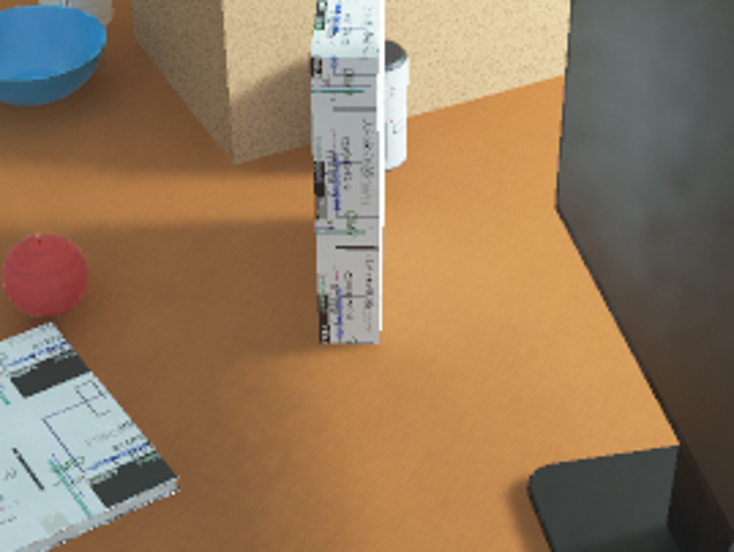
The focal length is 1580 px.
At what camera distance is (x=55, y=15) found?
1779mm

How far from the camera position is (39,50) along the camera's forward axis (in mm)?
1783

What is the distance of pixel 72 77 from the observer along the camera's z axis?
1.670 metres

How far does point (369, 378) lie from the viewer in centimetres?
135.0

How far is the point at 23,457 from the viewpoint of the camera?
1255mm

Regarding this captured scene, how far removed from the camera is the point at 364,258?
1330 mm

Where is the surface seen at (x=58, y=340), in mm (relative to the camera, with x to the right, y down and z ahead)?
(-270, 56, 1373)

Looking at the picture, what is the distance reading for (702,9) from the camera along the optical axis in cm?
97.8

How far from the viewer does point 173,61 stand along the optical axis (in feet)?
5.627
